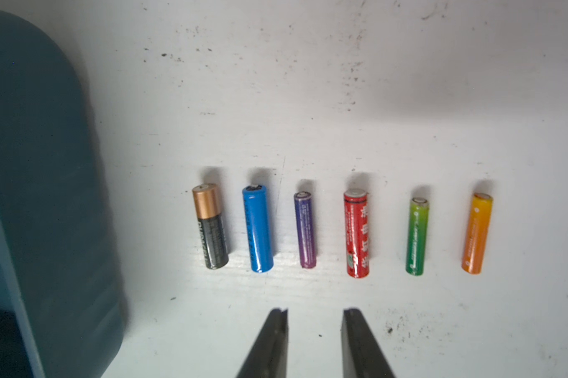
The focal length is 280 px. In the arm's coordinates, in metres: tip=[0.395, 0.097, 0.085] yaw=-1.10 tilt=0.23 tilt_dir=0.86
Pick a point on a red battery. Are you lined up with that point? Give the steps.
Red battery: at (356, 210)
Going straight down, the gripper lands at: (320, 220)
Offset right in the picture ~ 0.020 m
Offset up in the picture ~ 0.012 m
Picture right, in the arm's axes = (cos(yaw), sin(yaw)) = (cos(-1.10), sin(-1.10)) = (0.454, -0.891)
Picture up, in the arm's axes = (-sin(yaw), cos(yaw)) = (0.891, 0.454)
Move = offset right * picture right + offset up * picture up = 0.020 * (0.454, -0.891) + 0.012 * (0.891, 0.454) = (0.020, -0.012) m
New position = tip + move = (0.395, 0.097) + (0.020, -0.012) = (0.415, 0.085) m
Length of the move = sqrt(0.020**2 + (-0.012)**2) = 0.023 m
Lined up (within 0.02 m)? 0.023 >= 0.02, so no
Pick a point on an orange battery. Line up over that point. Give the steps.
Orange battery: at (481, 200)
Going straight down, the gripper lands at: (320, 220)
Offset right in the picture ~ 0.087 m
Offset up in the picture ~ 0.019 m
Picture right, in the arm's axes = (cos(yaw), sin(yaw)) = (cos(-1.10), sin(-1.10)) = (0.454, -0.891)
Picture up, in the arm's axes = (-sin(yaw), cos(yaw)) = (0.891, 0.454)
Move = offset right * picture right + offset up * picture up = 0.087 * (0.454, -0.891) + 0.019 * (0.891, 0.454) = (0.056, -0.069) m
New position = tip + move = (0.395, 0.097) + (0.056, -0.069) = (0.451, 0.028) m
Length of the move = sqrt(0.056**2 + (-0.069)**2) = 0.089 m
Lined up already (within 0.02 m)? 0.089 >= 0.02, so no
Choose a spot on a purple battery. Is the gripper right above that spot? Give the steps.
Purple battery: at (303, 198)
Going straight down, the gripper lands at: (320, 220)
Offset right in the picture ~ -0.010 m
Offset up in the picture ~ 0.016 m
Picture right, in the arm's axes = (cos(yaw), sin(yaw)) = (cos(-1.10), sin(-1.10)) = (0.454, -0.891)
Picture up, in the arm's axes = (-sin(yaw), cos(yaw)) = (0.891, 0.454)
Move = offset right * picture right + offset up * picture up = -0.010 * (0.454, -0.891) + 0.016 * (0.891, 0.454) = (0.010, 0.016) m
New position = tip + move = (0.395, 0.097) + (0.010, 0.016) = (0.405, 0.113) m
Length of the move = sqrt(0.010**2 + 0.016**2) = 0.019 m
Lined up (within 0.02 m)? 0.019 < 0.02, so yes
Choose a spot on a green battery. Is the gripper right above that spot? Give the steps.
Green battery: at (417, 222)
Going straight down, the gripper lands at: (320, 220)
Offset right in the picture ~ 0.055 m
Offset up in the picture ~ 0.006 m
Picture right, in the arm's axes = (cos(yaw), sin(yaw)) = (cos(-1.10), sin(-1.10)) = (0.454, -0.891)
Picture up, in the arm's axes = (-sin(yaw), cos(yaw)) = (0.891, 0.454)
Move = offset right * picture right + offset up * picture up = 0.055 * (0.454, -0.891) + 0.006 * (0.891, 0.454) = (0.030, -0.046) m
New position = tip + move = (0.395, 0.097) + (0.030, -0.046) = (0.425, 0.051) m
Length of the move = sqrt(0.030**2 + (-0.046)**2) = 0.055 m
Lined up (within 0.02 m)? 0.055 >= 0.02, so no
